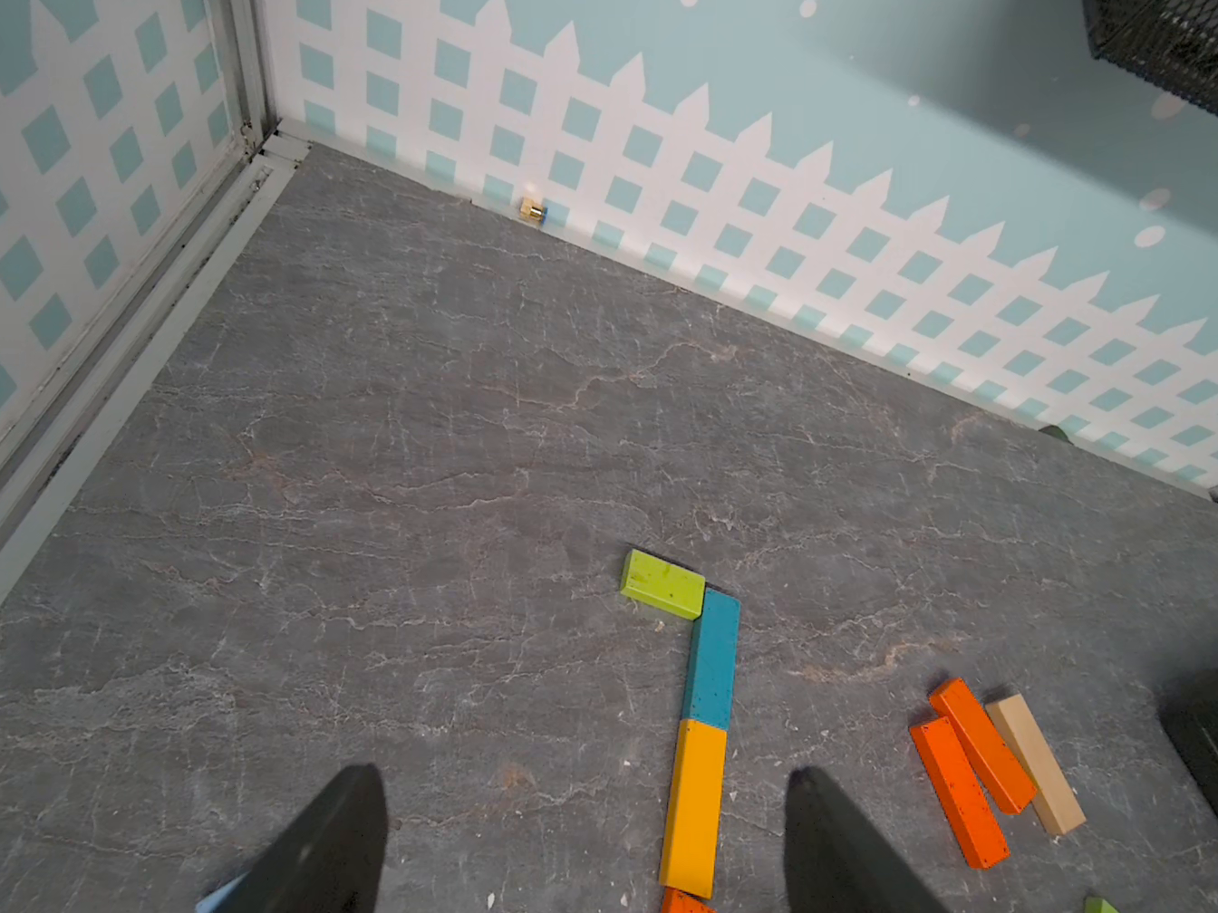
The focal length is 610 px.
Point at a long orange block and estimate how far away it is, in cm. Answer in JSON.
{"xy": [980, 834], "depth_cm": 42.8}
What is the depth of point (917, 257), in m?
0.607
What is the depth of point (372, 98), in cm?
56.7
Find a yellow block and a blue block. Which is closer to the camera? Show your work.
Yellow block: at (695, 793), depth ≈ 38.1 cm
Blue block: at (720, 619), depth ≈ 44.3 cm
Compare the depths: 38.1 < 44.3
Closer to the camera: yellow block
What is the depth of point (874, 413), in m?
0.621
